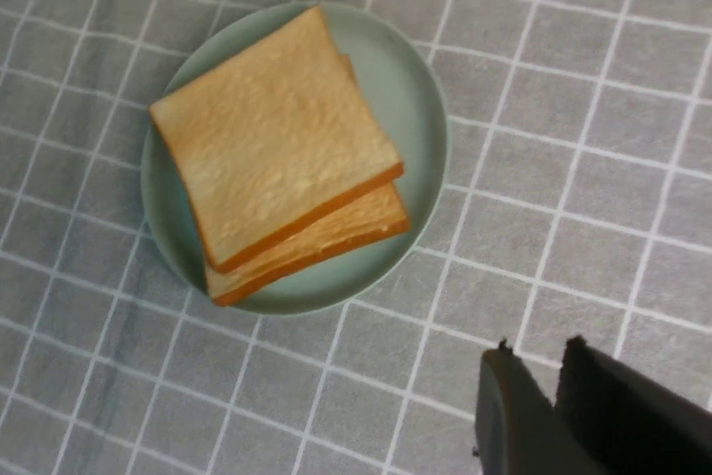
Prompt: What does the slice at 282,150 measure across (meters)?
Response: ~0.111 m

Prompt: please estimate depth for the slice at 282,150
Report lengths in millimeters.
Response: ~332 mm

